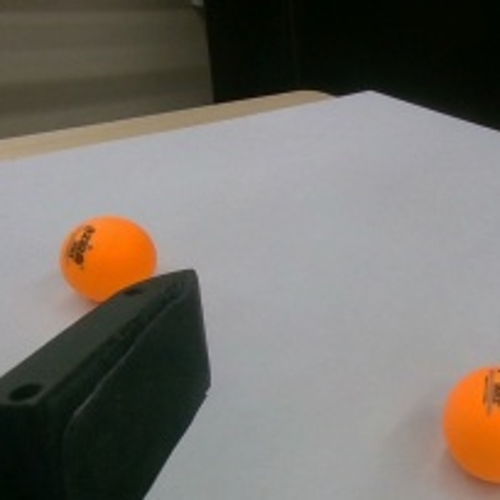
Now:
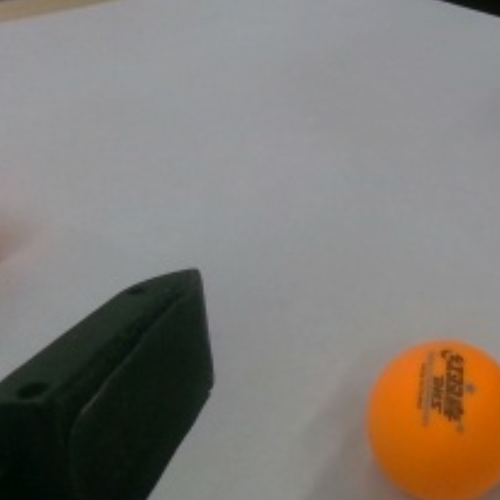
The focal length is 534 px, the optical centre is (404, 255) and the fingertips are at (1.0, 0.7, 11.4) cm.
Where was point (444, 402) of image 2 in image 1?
out of view
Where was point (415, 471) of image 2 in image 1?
[479, 449]
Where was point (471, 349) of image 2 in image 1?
out of view
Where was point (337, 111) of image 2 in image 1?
[406, 211]
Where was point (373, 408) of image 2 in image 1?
[449, 406]
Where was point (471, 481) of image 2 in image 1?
out of view
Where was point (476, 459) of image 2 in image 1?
out of view
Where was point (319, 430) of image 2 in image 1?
[399, 436]
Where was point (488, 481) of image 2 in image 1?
out of view
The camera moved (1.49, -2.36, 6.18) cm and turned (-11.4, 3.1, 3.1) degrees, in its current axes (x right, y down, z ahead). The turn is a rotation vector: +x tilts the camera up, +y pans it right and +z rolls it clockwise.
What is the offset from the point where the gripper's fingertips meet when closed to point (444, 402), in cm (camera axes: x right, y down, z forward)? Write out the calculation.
Same point in image 1: out of view, so can't triangulate
Depth by eye ≈ 12.3 cm
Right of the camera = (x − centre x) × depth / focal length = (444 − 404) × 12.3 / 534 = 0.9 cm
Down from the camera = (y − centre y) × depth / focal length = (402 − 255) × 12.3 / 534 = 3.4 cm
Offset = (right, down, depth) − fingertips = (0.9, 3.4, 12.3) − (1.0, 0.7, 11.4) = (-0.1, 2.7, 0.9) cm
Between the fingers? no
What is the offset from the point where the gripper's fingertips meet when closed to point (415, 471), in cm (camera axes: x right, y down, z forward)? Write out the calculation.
Same point in image 1: (479, 449)
Lens distortion: small
Without the rotation = (479, 449) rotated by (11.4, -3.1, -3.1) degrees = (454, 331)
Shift in y = 331 − 471 = -140 px
Pixels from centre = 331 − 255 = 76 px
Depth = (focal length × move down − pixels from centre × move ahead) / shift = (534 × (-2.36) − 76 × 6.18) / (-140) = (-1260.24 − 469.68) / (-140) = -1729.92 / (-140) = 12.4 cm
Right of the camera = (x − centre x) × depth / focal length = (415 − 404) × 12.4 / 534 = 0.3 cm
Down from the camera = (y − centre y) × depth / focal length = (471 − 255) × 12.4 / 534 = 5.0 cm
Offset = (right, down, depth) − fingertips = (0.3, 5.0, 12.4) − (1.0, 0.7, 11.4) = (-0.7, 4.3, 1.0) cm
Between the fingers? no
